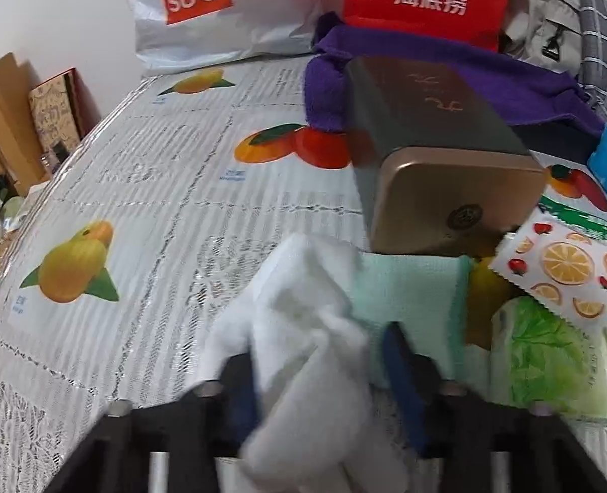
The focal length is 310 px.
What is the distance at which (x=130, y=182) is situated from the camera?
19.9 cm

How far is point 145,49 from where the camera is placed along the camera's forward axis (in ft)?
1.024

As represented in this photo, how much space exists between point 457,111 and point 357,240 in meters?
0.083

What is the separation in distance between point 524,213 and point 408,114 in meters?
0.074

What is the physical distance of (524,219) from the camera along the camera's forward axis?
12.5cm

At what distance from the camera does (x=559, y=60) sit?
0.273 m

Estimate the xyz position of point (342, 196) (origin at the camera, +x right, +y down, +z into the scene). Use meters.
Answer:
(0.022, -0.029, 0.178)

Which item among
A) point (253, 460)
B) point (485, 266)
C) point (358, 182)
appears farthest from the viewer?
point (358, 182)

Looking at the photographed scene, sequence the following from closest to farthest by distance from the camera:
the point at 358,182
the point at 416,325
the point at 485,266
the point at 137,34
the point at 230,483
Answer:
1. the point at 230,483
2. the point at 416,325
3. the point at 485,266
4. the point at 358,182
5. the point at 137,34

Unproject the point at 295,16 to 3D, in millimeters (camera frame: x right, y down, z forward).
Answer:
(-15, -272, 293)

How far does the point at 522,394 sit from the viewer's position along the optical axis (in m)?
0.079

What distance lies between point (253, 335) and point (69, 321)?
11.8cm

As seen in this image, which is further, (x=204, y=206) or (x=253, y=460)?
(x=204, y=206)

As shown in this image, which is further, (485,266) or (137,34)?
(137,34)

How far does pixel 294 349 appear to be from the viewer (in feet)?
0.317

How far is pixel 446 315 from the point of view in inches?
4.87

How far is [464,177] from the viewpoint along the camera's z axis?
0.106 m

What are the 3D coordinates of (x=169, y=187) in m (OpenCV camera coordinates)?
(-0.091, -0.039, 0.192)

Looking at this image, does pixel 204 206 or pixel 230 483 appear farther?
pixel 204 206

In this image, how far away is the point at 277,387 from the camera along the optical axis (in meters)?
0.089

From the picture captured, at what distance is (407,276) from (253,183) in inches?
4.30

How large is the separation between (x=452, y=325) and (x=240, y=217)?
12.3 cm

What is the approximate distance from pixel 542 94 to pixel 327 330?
43.7 centimetres
